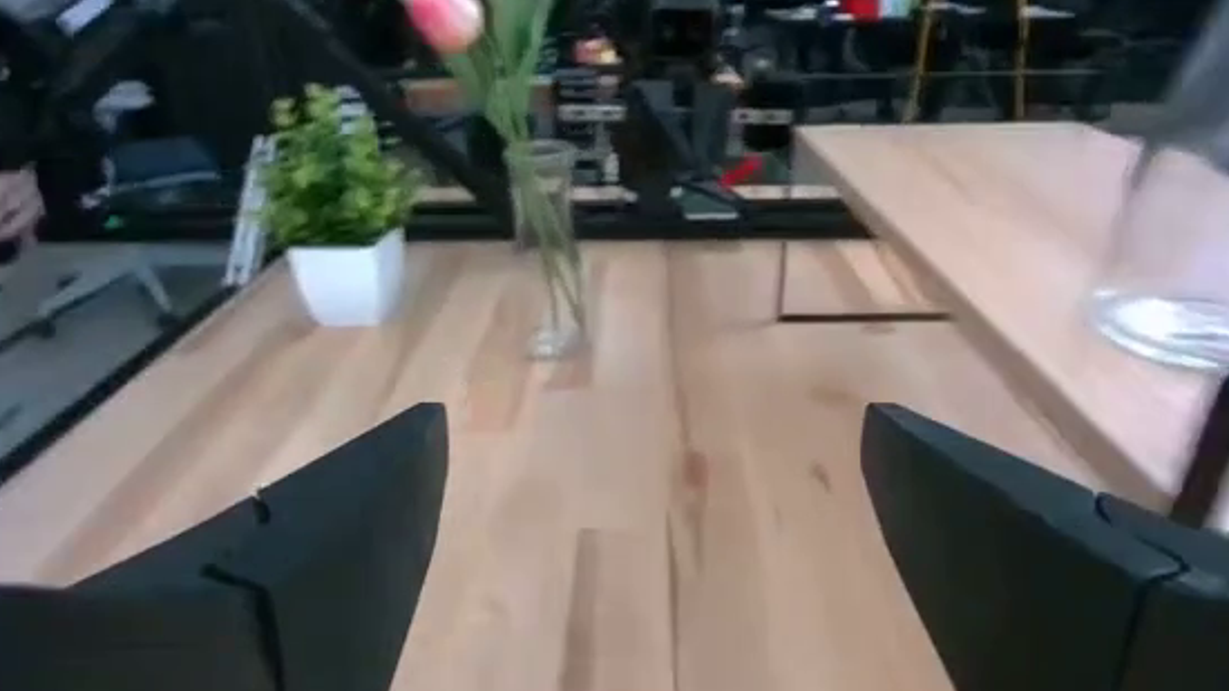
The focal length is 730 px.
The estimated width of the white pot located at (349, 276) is 0.076 metres.
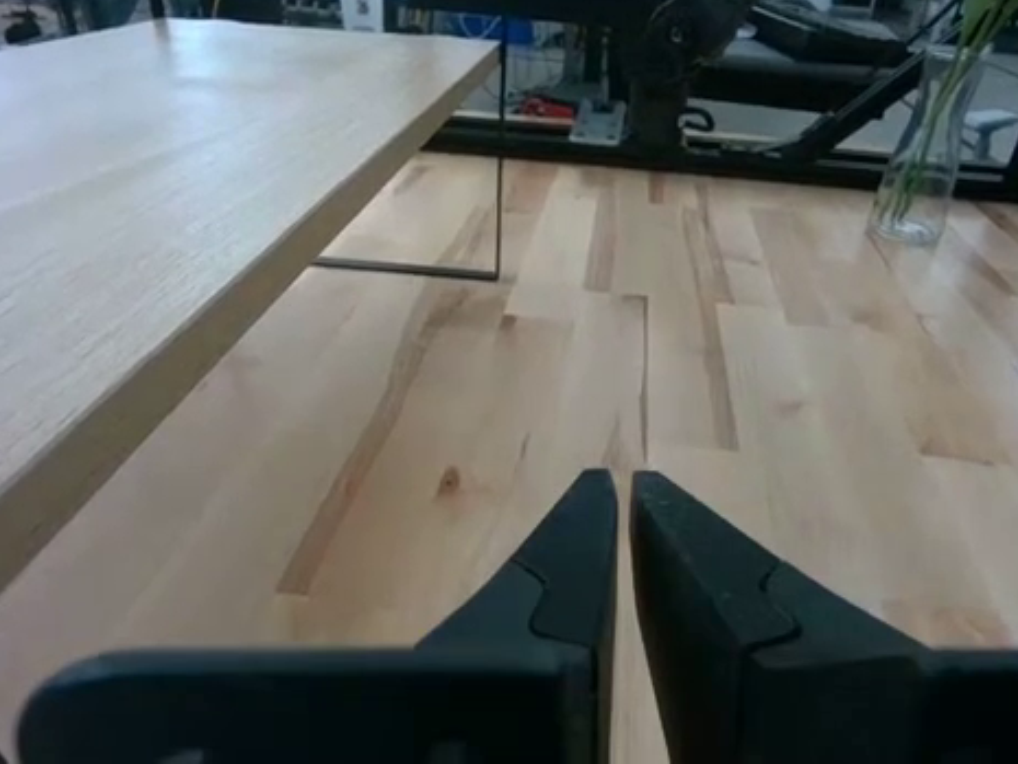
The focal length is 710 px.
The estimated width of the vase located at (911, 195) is 0.045 metres.
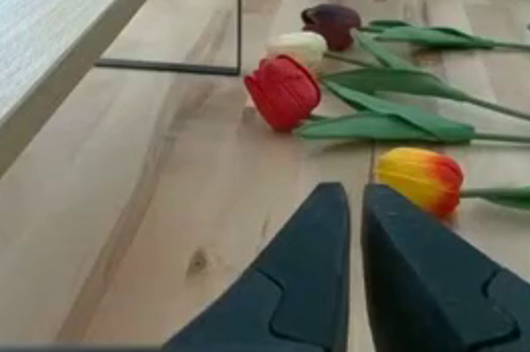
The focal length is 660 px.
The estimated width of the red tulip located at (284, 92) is 0.043 metres.
